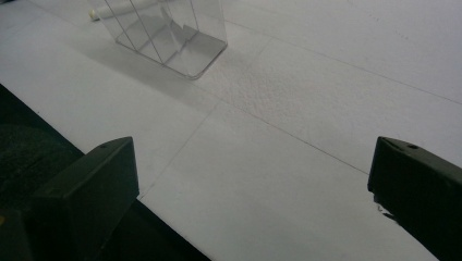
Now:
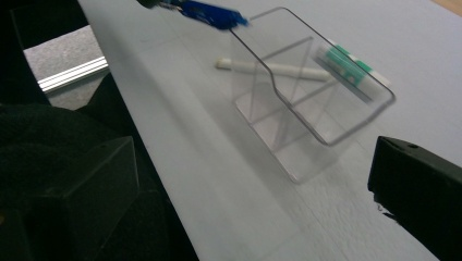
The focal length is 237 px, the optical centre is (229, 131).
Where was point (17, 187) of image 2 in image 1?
out of view
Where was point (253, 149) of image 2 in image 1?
[146, 70]
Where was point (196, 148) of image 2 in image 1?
[90, 92]
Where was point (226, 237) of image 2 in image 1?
[137, 151]
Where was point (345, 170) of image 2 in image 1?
[237, 50]
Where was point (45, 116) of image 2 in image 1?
out of view
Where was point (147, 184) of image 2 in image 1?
[52, 147]
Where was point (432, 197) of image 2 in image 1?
on the gripper
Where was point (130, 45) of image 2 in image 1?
out of view
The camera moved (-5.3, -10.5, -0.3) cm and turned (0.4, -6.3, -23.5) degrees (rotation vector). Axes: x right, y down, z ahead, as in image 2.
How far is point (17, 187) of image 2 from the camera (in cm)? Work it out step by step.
Match in image 1: out of view, so can't triangulate
Depth by eye ≈ 22.7 cm
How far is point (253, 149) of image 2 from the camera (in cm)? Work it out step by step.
Match in image 1: (146, 70)
Lens distortion: small
Without the rotation = (146, 70) rotated by (-0.4, 6.3, 23.5) degrees = (203, 51)
Disparity in y = 51 - 149 = -98 px
Pixels from centre = 51 - 131 = -80 px
Depth = (focal length × move down - pixels from centre × move ahead) / disparity = (237 × (-10.5) - (-80) × (-0.3)) / (-98) = (-2488.5 - 24) / (-98) = -2512.5 / (-98) = 25.6 cm
